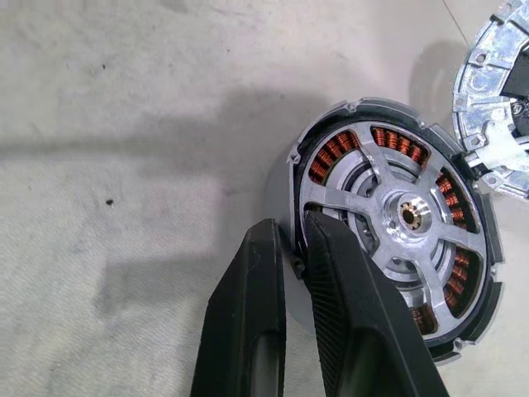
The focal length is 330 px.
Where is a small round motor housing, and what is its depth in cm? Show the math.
Position in the image: (368, 165)
Opposite edges: (298, 138), (500, 291)
Size in the image = √((500 − 298)² + (291 − 138)²) = 253 px
Real size ≈ 9.5 cm
Depth = focal length × real size / size in the image = 330 × 9.5 / 253 = 12.4 cm
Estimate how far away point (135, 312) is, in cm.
10.7
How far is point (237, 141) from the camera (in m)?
0.14
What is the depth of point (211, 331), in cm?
6.1
